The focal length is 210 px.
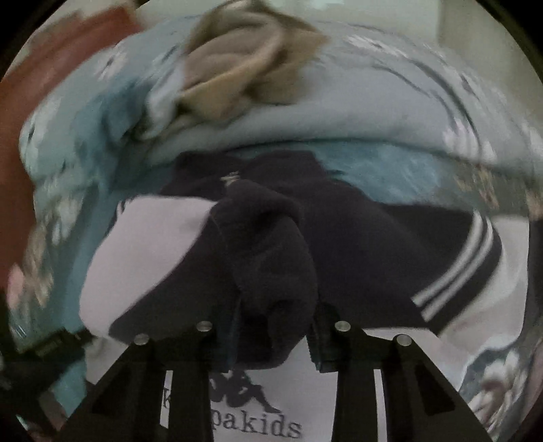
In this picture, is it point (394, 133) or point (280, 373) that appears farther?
point (394, 133)

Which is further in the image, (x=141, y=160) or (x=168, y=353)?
(x=141, y=160)

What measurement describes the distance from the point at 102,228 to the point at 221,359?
33.6 centimetres

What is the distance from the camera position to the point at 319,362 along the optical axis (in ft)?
0.22

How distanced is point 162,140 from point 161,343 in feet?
0.89

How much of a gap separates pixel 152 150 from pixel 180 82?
10.5 cm

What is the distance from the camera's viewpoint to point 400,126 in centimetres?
19.9

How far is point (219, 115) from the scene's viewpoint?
0.704 feet

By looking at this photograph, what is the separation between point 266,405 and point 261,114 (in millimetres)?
297

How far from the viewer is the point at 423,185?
0.617 ft

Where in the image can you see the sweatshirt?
[264,258]

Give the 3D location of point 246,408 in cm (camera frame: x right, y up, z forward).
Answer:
(-2.0, -13.9, 12.5)

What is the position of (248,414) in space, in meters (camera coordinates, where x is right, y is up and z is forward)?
(-0.019, -0.143, 0.122)

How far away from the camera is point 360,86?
0.22 meters

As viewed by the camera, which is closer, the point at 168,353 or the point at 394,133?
the point at 168,353

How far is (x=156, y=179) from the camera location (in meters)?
0.28

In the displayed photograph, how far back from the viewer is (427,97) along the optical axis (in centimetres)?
19.9

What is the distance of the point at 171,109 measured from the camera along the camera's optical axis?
20.8 centimetres
